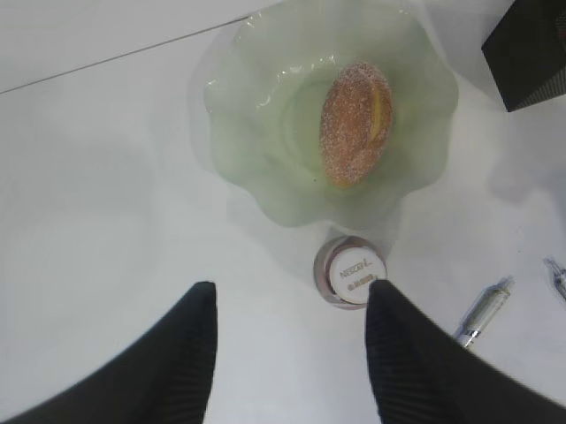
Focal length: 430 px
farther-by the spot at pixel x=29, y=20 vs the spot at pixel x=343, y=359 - 0.078 meters
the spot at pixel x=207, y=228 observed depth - 0.426 meters
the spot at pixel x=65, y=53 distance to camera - 0.467 meters
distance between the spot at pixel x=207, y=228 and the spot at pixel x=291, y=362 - 0.149 meters
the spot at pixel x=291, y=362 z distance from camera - 0.401 meters
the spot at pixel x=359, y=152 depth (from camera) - 0.371 meters
